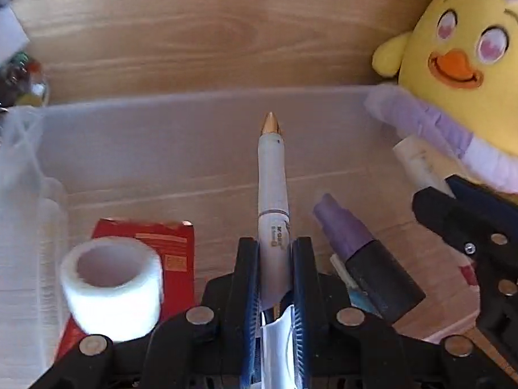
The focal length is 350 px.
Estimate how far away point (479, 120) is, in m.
0.217
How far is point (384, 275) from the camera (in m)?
0.172
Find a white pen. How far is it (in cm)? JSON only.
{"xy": [278, 377], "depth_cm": 10.2}
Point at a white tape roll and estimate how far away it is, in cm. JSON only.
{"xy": [111, 279], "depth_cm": 11.5}
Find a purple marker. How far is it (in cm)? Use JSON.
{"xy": [389, 287], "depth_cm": 16.9}
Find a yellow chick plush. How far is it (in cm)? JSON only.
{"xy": [487, 53], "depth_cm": 20.7}
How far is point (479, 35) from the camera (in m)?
0.210
